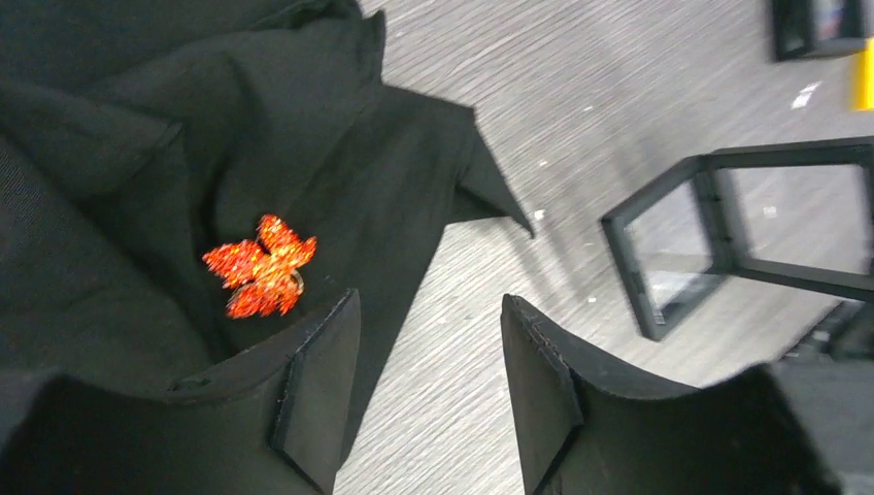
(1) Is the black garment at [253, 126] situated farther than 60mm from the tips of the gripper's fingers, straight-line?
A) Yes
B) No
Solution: A) Yes
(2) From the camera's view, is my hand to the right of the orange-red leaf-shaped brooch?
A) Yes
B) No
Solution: A) Yes
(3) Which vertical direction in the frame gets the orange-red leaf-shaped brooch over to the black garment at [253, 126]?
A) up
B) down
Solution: A) up
